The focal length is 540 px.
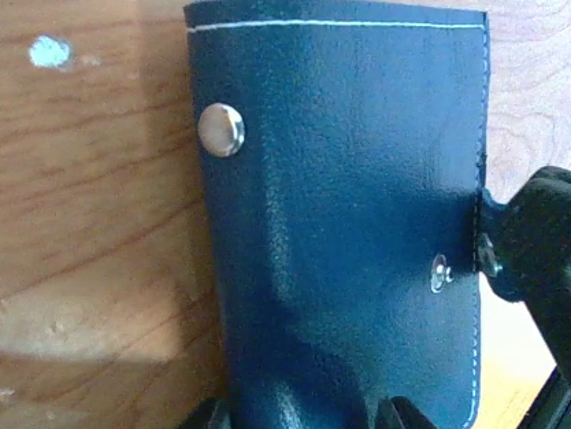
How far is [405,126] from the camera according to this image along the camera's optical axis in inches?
3.82

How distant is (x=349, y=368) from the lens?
0.093 m

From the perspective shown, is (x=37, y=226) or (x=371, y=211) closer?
(x=37, y=226)

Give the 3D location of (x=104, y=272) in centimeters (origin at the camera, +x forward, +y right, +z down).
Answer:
(7.5, -2.5, 0.8)

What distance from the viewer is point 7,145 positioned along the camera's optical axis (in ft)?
0.208

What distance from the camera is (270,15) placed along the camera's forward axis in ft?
0.234

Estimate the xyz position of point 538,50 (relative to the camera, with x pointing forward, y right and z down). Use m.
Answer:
(0.194, 0.092, -0.060)

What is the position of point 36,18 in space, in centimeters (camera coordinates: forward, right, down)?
(6.4, -2.9, -2.3)

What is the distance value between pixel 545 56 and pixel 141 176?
17.9 centimetres

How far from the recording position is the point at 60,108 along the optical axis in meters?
0.068

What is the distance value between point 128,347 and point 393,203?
0.051 metres

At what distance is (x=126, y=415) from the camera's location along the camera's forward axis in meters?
0.081

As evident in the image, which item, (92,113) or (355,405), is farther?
(355,405)

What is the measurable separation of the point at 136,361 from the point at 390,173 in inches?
2.07

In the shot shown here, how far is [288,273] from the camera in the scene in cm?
7.9

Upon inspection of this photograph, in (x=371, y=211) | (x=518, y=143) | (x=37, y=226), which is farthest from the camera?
(x=518, y=143)

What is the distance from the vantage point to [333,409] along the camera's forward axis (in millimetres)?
90

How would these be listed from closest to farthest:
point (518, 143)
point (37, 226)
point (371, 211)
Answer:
point (37, 226) < point (371, 211) < point (518, 143)

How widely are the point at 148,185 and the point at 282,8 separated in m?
0.031

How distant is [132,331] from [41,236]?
0.067ft

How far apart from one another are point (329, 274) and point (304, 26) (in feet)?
0.123

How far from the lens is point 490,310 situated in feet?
0.654

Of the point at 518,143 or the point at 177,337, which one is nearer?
the point at 177,337
